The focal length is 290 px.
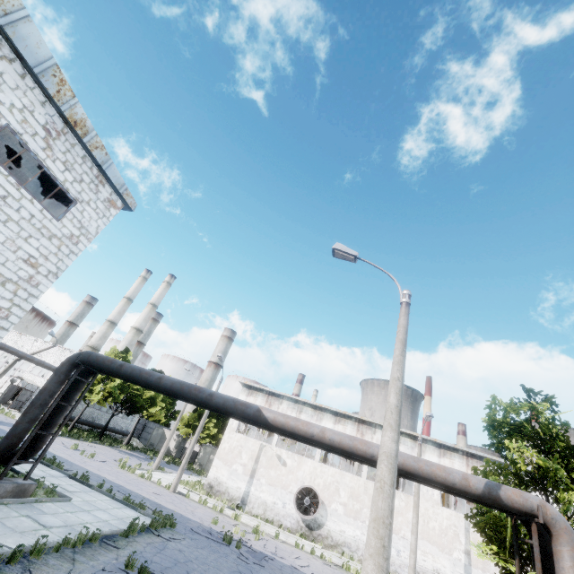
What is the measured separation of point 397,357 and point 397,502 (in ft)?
75.7

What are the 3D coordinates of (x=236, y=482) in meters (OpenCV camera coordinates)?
(-4.44, 17.10, 25.16)

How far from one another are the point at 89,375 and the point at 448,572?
89.2 feet

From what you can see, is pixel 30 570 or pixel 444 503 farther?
pixel 444 503

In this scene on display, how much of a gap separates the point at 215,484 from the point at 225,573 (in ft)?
52.8

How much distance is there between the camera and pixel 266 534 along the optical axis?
19828 millimetres

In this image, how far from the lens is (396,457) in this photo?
19.4 ft

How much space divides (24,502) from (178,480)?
13.4 metres

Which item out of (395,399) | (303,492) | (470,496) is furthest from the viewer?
(303,492)

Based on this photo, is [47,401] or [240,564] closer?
[47,401]

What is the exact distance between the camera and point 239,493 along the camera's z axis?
24.6 m

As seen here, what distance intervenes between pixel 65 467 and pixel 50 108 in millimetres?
19102

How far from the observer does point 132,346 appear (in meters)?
59.2

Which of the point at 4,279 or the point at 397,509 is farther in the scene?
the point at 397,509

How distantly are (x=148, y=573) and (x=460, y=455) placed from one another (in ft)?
82.3

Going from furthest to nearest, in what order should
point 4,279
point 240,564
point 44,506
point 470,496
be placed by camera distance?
point 240,564, point 44,506, point 4,279, point 470,496

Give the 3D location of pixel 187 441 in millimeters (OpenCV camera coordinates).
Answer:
(-16899, 26380, 48938)

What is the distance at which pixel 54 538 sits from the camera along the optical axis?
881 centimetres

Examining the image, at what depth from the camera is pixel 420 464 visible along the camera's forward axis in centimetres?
834

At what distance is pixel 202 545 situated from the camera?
12961 mm

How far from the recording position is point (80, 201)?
10781mm

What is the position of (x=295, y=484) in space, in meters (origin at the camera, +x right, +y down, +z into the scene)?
(0.73, 16.89, 24.52)

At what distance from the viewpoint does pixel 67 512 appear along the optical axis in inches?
434
